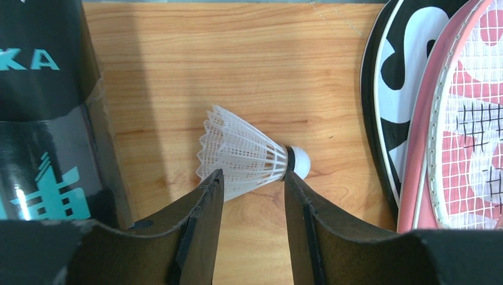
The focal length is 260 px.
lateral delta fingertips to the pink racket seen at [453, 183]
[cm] right: 14.3
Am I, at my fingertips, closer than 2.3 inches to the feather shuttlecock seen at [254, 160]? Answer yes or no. Yes.
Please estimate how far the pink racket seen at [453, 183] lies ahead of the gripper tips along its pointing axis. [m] 0.013
